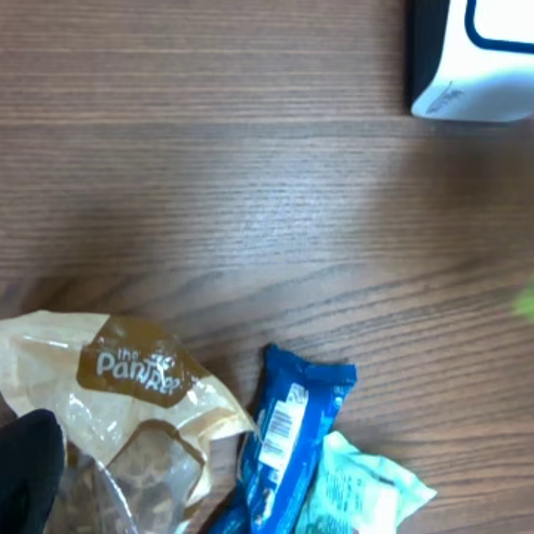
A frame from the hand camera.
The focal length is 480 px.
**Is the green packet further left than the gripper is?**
No

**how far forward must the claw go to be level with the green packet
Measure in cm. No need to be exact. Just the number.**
13

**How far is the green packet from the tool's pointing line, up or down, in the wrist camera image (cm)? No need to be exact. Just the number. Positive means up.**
-17

